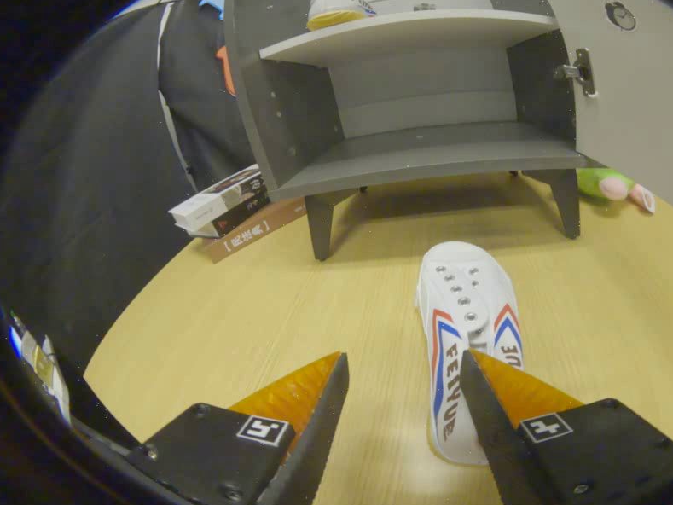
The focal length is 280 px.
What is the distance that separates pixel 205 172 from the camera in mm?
884

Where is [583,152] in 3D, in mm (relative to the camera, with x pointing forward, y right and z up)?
(177, 245, 122)

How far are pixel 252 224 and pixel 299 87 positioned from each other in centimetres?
29.3

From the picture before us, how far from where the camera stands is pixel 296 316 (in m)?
0.308

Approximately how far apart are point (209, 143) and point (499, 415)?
1032mm

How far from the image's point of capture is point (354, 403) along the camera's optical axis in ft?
0.632

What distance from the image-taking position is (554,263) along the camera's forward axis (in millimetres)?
242

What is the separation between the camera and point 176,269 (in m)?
0.517

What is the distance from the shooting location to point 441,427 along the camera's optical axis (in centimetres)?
12.2

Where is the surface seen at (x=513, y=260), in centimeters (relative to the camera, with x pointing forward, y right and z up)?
(27.2, 20.3, -1.2)

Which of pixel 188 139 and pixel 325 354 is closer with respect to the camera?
pixel 325 354

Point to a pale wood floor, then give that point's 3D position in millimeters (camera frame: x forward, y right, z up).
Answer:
(252, 313), at (334, -110, -88)

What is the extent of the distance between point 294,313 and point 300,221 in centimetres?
26.9

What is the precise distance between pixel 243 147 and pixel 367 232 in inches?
24.82

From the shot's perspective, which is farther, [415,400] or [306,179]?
[306,179]

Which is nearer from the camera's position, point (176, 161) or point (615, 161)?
point (615, 161)

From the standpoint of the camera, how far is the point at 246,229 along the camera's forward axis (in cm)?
50.5

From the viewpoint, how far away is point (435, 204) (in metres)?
0.446
